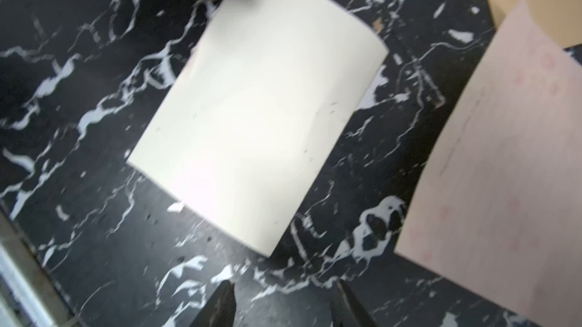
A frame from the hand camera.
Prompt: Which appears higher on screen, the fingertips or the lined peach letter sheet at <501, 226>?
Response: The lined peach letter sheet at <501, 226>.

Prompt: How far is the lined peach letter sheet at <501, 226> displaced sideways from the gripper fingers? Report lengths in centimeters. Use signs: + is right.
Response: +13.5

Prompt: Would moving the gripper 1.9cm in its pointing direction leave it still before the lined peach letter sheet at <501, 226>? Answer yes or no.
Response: Yes.

